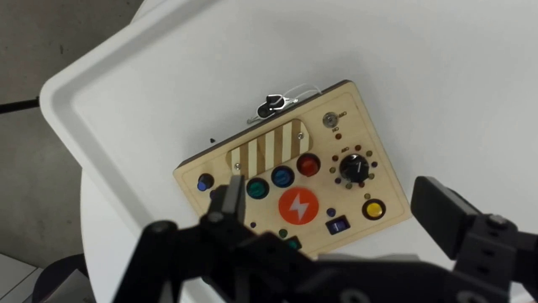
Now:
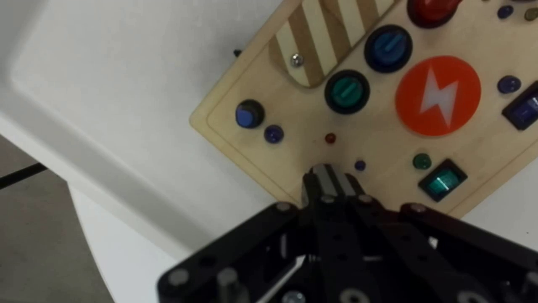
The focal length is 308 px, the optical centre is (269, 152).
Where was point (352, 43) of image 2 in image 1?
[266, 168]
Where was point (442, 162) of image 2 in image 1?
[292, 236]
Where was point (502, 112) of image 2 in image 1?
[325, 223]
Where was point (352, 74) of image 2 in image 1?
[262, 181]
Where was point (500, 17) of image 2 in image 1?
[335, 182]
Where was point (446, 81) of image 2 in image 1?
[304, 201]
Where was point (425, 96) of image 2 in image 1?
[292, 204]
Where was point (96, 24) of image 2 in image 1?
[137, 94]
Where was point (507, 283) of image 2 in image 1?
on the gripper
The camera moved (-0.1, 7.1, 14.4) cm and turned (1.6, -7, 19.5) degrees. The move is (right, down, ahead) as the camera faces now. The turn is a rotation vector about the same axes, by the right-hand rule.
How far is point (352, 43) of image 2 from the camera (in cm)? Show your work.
In image 1: (266, 168)
Lens distortion: small
Corrected for the turn = (266, 168) rotated by (-1.6, 7, -19.5) degrees = (310, 170)
Shift in y = 170 − 43 = 127 px
Pixels from centre = 170 − 152 = 18 px
Depth = (focal length × move down − pixels from centre × move ahead) ÷ shift = (308 × 7.1 − 18 × 14.4) ÷ 127 = (2186.8 − 259.2) ÷ 127 = 1927.6 ÷ 127 = 15.2 cm
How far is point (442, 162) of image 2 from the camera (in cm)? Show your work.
In image 1: (292, 236)
Lens distortion: small
Corrected for the turn = (292, 236) rotated by (-1.6, 7, -19.5) degrees = (359, 228)
Shift in x = 359 − 442 = -83 px
Pixels from centre = 359 − 269 = 90 px
Depth = (focal length × move right − pixels from centre × move ahead) ÷ shift = (308 × (-0.1) − 90 × 14.4) ÷ (-83) = (-30.8 − 1296) ÷ (-83) = -1326.8 ÷ (-83) = 16.0 cm
